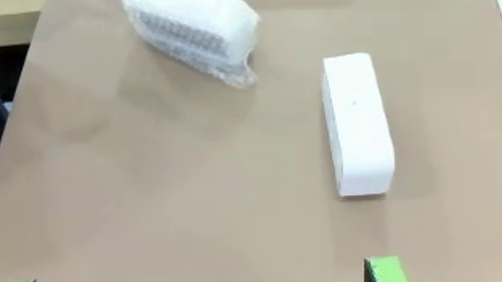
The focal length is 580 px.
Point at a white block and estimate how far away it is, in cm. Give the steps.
Pixel: (355, 112)
Endpoints: (346, 55), (369, 194)
Span in the image = √((369 − 346)² + (194 − 55)²) = 141 px
True span ≈ 13.9 cm
Depth = focal length × true span ÷ span in the image = 580 × 13.9 ÷ 141 = 57.2 cm
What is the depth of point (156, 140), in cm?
61.8
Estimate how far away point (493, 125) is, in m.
0.580
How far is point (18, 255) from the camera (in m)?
0.558
